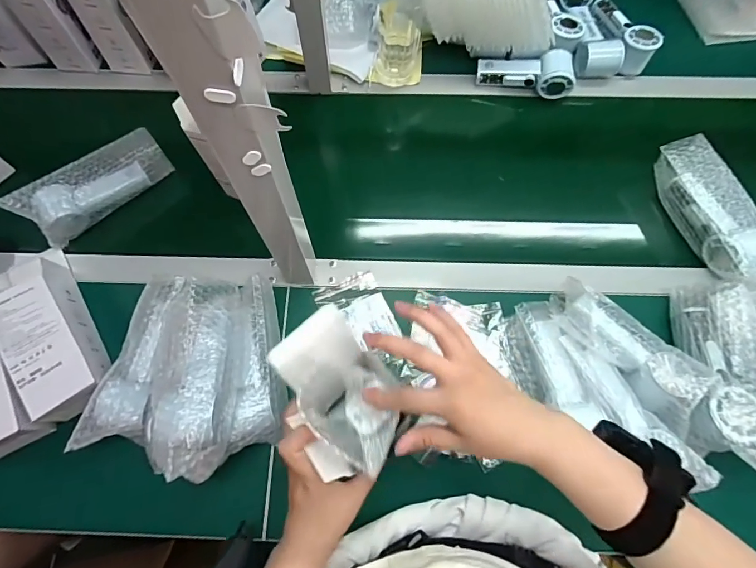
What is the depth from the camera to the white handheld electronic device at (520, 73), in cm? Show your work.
Edge pixels: (477, 84), (574, 70)
Actual span across the view ≈ 16.4 cm
Span in pixels = sqrt((574 - 477)^2 + (84 - 70)^2) = 98 px
Focal length ≈ 430 px
Distance from the camera = focal length * actual span / span in pixels = 430 * 16.4 / 98 = 72.0 cm
